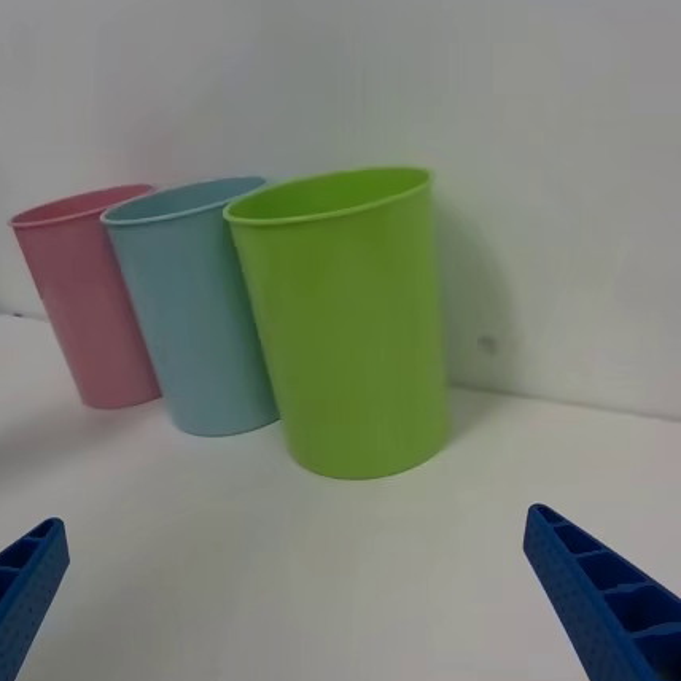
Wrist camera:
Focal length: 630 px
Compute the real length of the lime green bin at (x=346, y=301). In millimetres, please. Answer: 266mm
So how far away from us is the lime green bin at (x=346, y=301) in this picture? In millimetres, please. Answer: 448mm
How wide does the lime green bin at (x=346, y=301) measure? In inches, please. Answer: 6in
